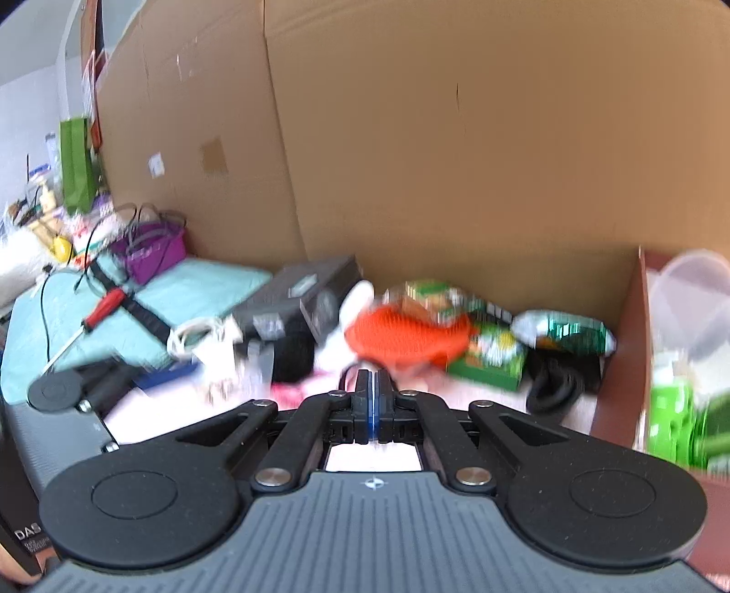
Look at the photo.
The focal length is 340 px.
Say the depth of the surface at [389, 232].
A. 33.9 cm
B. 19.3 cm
A
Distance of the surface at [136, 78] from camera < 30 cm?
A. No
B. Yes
A
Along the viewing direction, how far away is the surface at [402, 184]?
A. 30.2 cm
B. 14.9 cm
A
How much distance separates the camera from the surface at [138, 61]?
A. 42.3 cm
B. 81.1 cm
A
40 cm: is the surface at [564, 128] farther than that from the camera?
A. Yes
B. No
B
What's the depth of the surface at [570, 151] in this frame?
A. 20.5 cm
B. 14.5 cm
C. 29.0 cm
A
